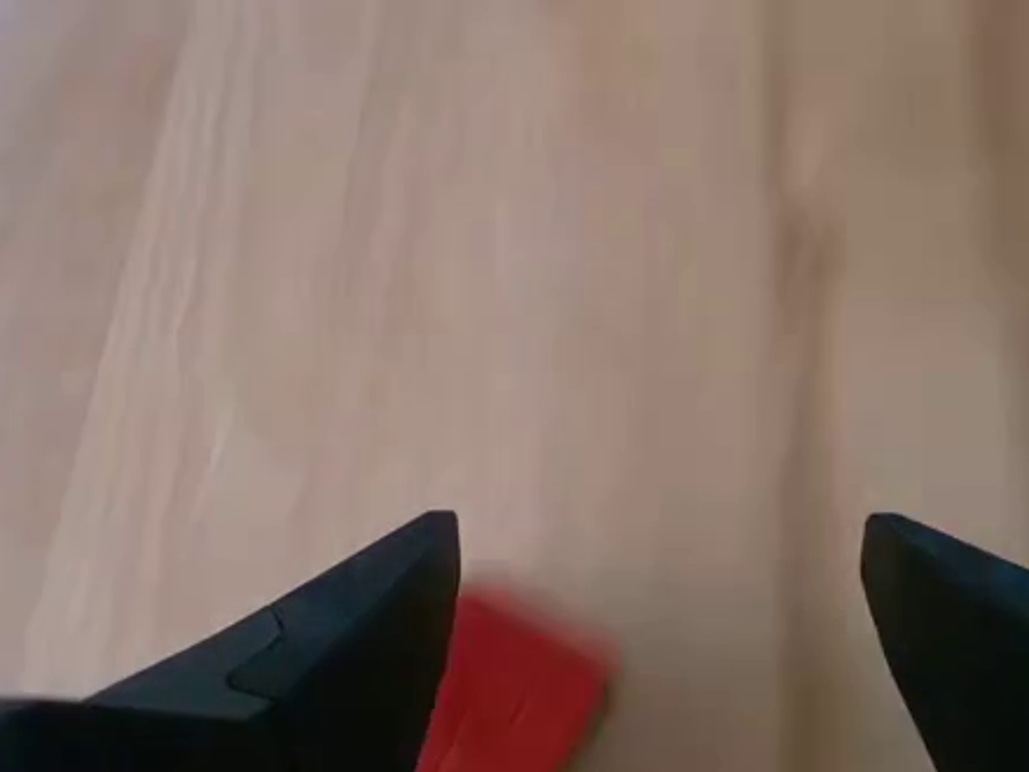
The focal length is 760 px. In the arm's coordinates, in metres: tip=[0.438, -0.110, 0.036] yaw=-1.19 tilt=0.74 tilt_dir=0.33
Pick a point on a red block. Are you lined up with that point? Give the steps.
Red block: pixel (525, 677)
Where the gripper would land if it went straight down: (637, 600)
Gap right in the picture ≈ -0.020 m
Gap up in the picture ≈ -0.014 m
Picture right, in the arm's axes = (cos(yaw), sin(yaw)) = (cos(-1.19), sin(-1.19)) = (0.372, -0.928)
Picture up, in the arm's axes = (-sin(yaw), cos(yaw)) = (0.928, 0.372)
Move = gap right × picture right + gap up × picture up = -0.020 × (0.372, -0.928) + (-0.014) × (0.928, 0.372) = (-0.020, 0.013) m
Target = tip + move = (0.438, -0.110) + (-0.020, 0.013) = (0.418, -0.097) m
Length of the move = √((-0.020)² + 0.013²) = 0.024 m
Lined up (within 0.02 m)? 0.024 ≥ 0.02, so no
